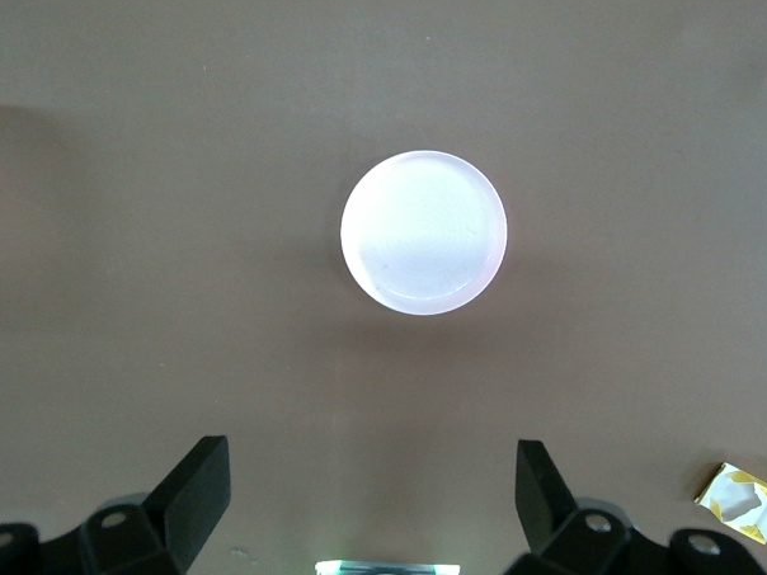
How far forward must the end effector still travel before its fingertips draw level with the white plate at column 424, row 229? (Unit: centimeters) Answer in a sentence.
The white plate is 40.7 cm ahead.
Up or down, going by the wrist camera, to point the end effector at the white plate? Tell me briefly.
Up, toward the white plate.
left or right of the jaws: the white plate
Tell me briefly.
Going by the photo, right.
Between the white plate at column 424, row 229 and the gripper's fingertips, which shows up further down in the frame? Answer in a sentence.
In the frame, the gripper's fingertips appear further down.
